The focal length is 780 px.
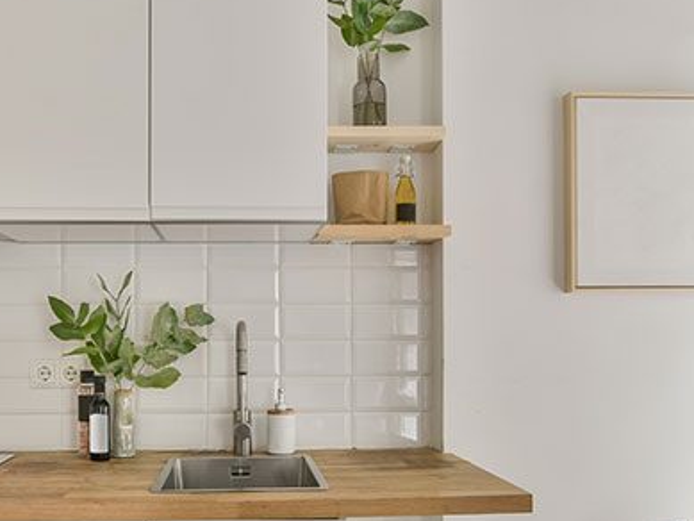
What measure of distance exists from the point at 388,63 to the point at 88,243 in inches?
40.4

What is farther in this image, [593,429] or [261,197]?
[593,429]

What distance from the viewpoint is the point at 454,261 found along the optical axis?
2.29 meters

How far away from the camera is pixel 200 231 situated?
2.16 metres

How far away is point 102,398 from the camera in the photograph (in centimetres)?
204

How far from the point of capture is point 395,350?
2.34m

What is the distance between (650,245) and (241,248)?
3.75ft

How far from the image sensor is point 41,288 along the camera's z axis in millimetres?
2168

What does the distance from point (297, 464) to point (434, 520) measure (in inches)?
17.8

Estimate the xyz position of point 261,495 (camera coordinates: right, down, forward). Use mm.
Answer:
(-187, 505, 1632)

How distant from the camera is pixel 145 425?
218 cm

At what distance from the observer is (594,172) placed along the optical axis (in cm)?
234

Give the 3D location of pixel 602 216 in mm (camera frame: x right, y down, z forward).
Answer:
(690, -110, 2334)

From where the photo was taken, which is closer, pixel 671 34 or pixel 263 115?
pixel 263 115

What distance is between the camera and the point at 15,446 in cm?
211

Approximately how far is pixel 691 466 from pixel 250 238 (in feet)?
4.65

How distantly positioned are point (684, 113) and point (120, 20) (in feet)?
5.15

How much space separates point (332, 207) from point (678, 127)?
3.25 feet

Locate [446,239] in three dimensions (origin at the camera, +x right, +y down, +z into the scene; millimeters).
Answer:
(267, -50, 2293)

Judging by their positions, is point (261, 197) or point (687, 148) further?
point (687, 148)

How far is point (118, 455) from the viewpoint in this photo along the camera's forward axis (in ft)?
6.69
